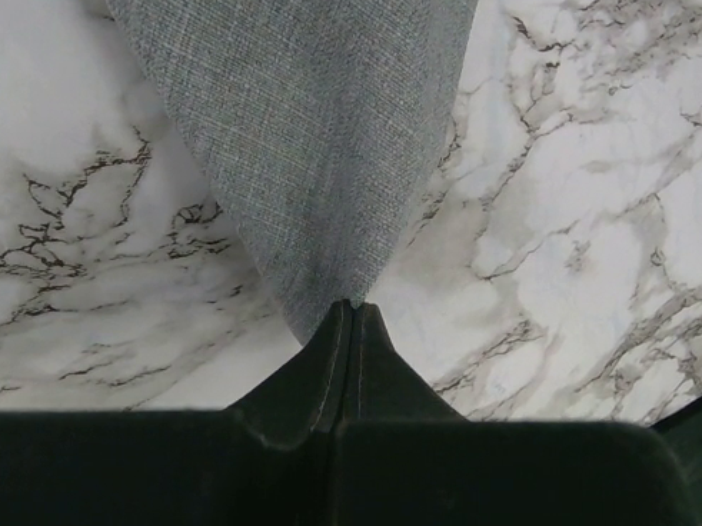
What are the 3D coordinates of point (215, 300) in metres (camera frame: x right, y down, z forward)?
(-0.042, 0.012, 0.177)

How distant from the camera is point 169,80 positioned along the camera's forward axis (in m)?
0.130

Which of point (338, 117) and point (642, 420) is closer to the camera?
point (338, 117)

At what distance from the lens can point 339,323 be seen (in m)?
0.127

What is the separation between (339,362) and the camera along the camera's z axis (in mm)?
102

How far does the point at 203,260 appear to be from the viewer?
0.170 m

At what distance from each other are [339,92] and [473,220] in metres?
0.095

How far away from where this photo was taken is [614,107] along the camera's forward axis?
22.4cm

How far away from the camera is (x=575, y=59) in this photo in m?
0.206

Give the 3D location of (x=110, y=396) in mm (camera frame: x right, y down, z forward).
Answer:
(-72, 40, 173)

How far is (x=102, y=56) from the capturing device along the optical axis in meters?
0.138

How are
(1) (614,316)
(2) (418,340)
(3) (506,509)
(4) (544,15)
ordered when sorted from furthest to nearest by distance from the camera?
(1) (614,316) > (2) (418,340) > (4) (544,15) > (3) (506,509)

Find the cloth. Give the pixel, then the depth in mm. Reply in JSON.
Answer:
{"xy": [305, 82], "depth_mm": 137}

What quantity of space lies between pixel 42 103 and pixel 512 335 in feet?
0.646

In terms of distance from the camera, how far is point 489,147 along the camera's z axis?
7.98 inches

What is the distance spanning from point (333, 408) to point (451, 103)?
10.5 centimetres

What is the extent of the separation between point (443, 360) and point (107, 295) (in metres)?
0.133
